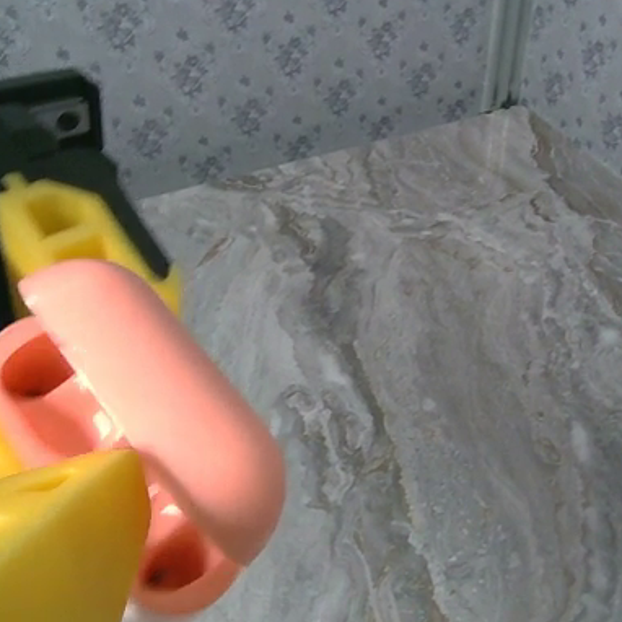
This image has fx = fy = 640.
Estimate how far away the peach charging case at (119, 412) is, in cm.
10.6
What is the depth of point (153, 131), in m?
0.708
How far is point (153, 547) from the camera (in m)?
0.101
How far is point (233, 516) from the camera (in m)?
0.092
